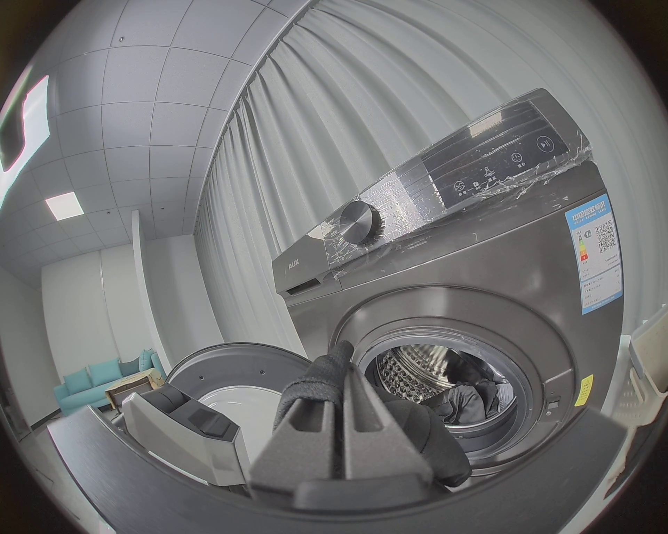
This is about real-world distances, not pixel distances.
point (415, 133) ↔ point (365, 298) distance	75.5cm.
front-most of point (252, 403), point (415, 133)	Point (252, 403).
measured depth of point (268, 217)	128.8cm.
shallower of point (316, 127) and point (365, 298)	Point (365, 298).
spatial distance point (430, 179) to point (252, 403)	47.9cm.
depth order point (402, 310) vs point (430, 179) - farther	Point (402, 310).
